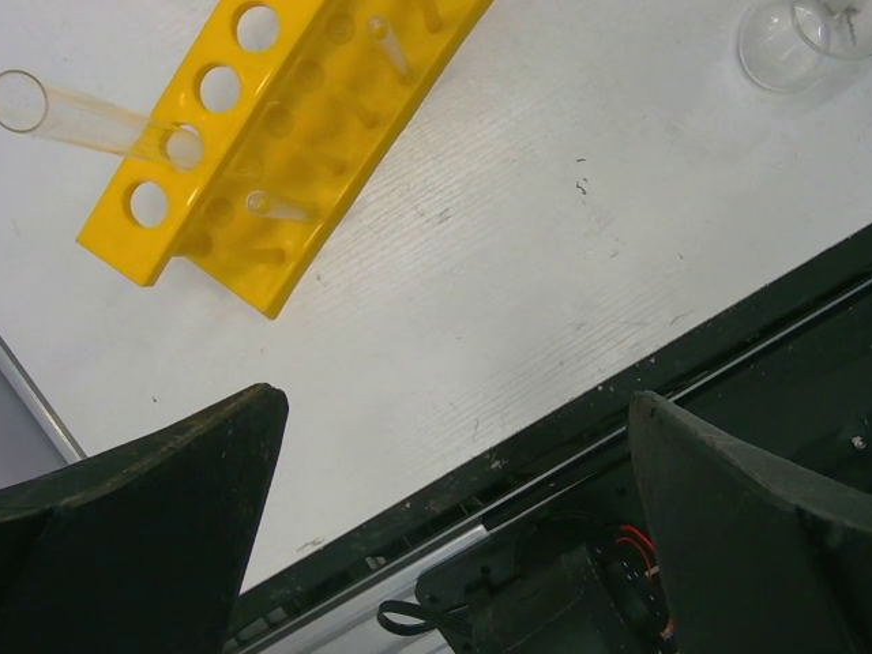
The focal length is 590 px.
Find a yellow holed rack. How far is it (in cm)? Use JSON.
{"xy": [334, 87], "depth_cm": 33.2}
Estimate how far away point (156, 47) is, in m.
0.350
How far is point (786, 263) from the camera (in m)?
0.350
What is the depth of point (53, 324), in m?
0.379
